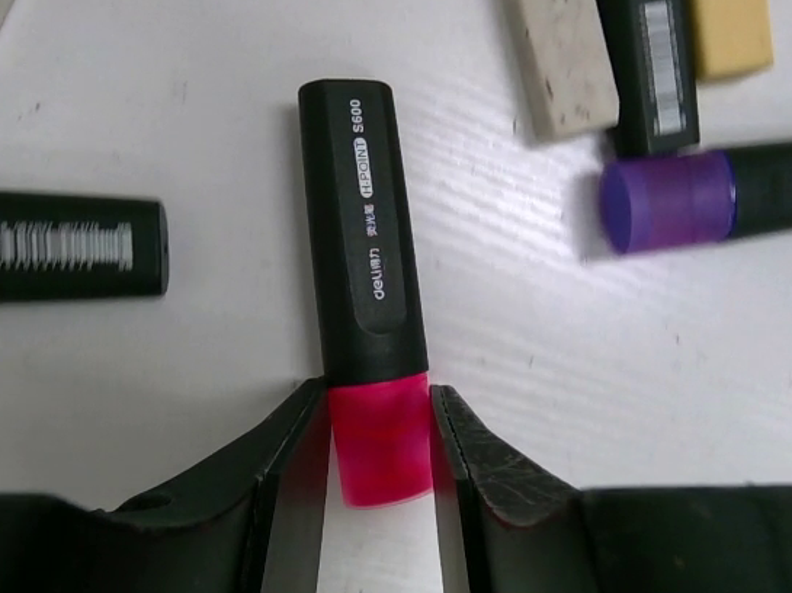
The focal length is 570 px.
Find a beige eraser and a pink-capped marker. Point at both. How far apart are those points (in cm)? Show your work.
Beige eraser: at (728, 3), depth ≈ 15.2 cm
Pink-capped marker: at (374, 345), depth ≈ 13.6 cm
Difference across the image ≈ 13.2 cm
Depth difference = 15.2 - 13.6 = 1.6 cm
Total distance = √(difference across the image² + depth difference²) = √(13.2² + 1.6²) = 13.3 cm
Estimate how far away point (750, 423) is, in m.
0.178
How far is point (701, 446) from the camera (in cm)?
17.5
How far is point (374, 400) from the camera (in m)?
0.135
